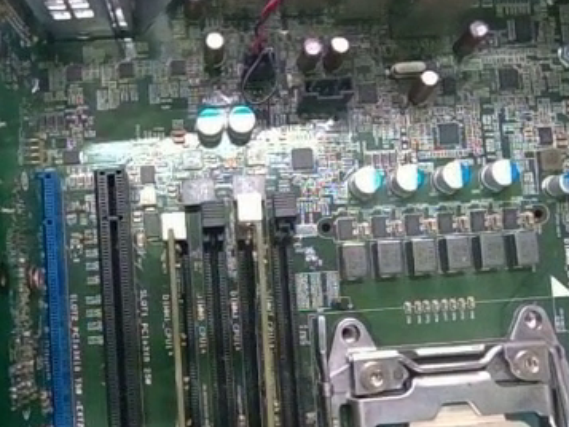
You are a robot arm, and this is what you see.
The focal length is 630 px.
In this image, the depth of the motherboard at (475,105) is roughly 8 inches.
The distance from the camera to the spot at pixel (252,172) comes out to 8 inches.
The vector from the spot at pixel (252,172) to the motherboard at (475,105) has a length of 3 inches.
